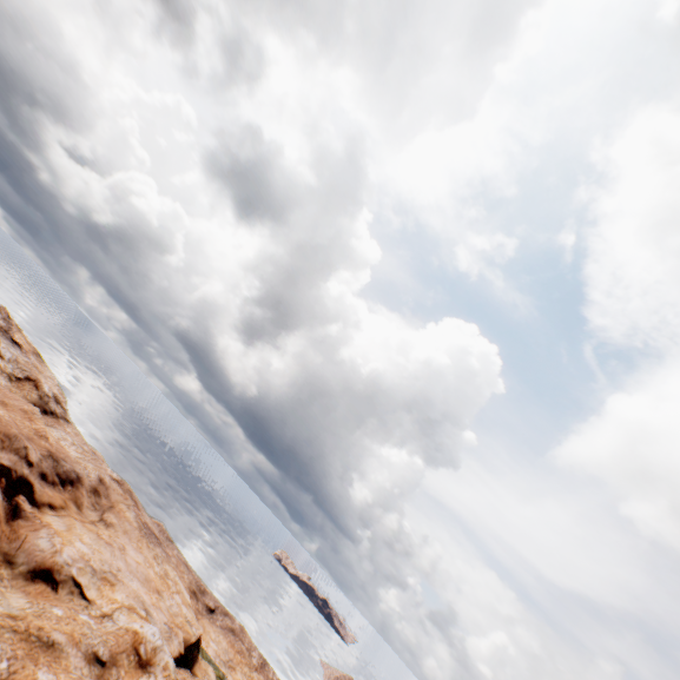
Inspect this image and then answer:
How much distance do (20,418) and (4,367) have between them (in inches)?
358

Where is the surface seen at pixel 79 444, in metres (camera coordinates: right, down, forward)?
(-24.16, 9.74, 34.16)

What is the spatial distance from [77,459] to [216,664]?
74.0 feet

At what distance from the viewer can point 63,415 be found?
36062mm

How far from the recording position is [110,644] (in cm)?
1925

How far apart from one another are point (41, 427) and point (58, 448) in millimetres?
1884

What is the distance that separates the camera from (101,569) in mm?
23943

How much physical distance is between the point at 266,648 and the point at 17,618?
241 ft

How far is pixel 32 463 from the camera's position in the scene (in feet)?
74.8

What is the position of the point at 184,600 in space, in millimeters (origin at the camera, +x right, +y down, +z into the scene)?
(-13718, 22863, 32538)

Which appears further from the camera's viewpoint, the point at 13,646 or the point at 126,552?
the point at 126,552

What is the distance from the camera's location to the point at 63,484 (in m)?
25.6

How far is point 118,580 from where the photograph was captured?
24.8m

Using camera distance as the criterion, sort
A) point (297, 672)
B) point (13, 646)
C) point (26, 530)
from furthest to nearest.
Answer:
1. point (297, 672)
2. point (26, 530)
3. point (13, 646)

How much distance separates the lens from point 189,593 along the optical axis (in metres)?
37.3

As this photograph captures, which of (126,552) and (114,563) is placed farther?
(126,552)

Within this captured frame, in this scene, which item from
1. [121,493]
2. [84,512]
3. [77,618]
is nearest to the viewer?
[77,618]

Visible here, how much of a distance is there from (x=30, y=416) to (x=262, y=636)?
242 feet

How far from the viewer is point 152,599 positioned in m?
27.4

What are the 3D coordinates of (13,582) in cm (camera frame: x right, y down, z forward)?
(-1682, 1250, 1886)

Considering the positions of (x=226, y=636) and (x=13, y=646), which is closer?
(x=13, y=646)

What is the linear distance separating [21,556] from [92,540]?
6016 millimetres

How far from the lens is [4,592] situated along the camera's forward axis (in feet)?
58.3
